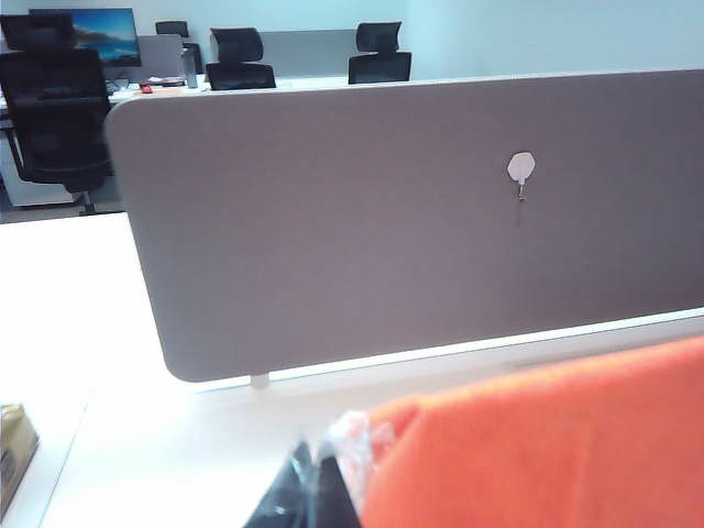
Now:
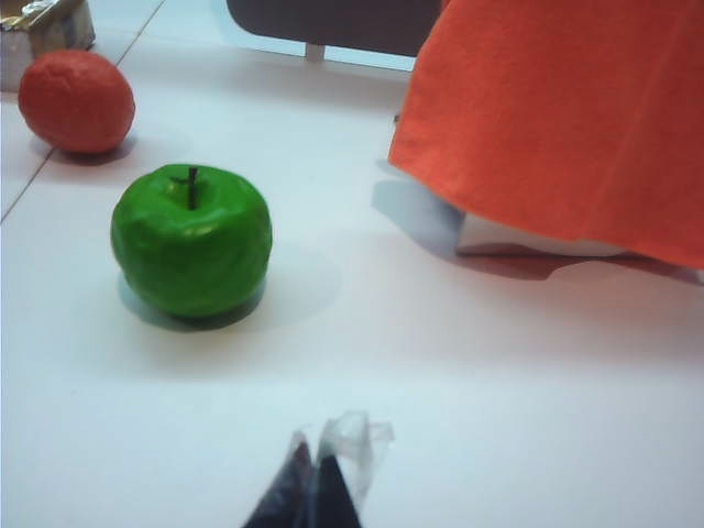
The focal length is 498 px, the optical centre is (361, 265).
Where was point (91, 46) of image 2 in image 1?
[35, 451]
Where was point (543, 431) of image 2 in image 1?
out of view
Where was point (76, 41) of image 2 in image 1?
[17, 466]
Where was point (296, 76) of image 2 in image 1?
[243, 420]
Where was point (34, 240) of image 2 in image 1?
out of view
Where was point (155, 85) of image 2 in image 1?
[99, 493]
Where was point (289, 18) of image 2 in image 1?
[228, 362]
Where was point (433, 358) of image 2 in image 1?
out of view
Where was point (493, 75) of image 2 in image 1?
out of view
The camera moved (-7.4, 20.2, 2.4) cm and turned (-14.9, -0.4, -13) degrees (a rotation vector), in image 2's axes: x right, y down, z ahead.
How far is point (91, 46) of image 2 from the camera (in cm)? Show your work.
In image 1: (35, 451)
Lens distortion: small
Without the rotation = (35, 451) rotated by (14.9, 0.4, 13) degrees = (35, 242)
Shift in y = 242 - 46 = 196 px
Pixels from centre = 242 - 265 = -23 px
Depth = (focal length × move down - pixels from centre × move ahead) / shift = (498 × 20.2 - (-23) × 2.4) / 196 = (10059.6 - (-55.2)) / 196 = 10114.8 / 196 = 51.6 cm
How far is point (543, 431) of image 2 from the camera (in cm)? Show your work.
In image 1: out of view, so can't triangulate
Estimated depth ≈ 25.8 cm
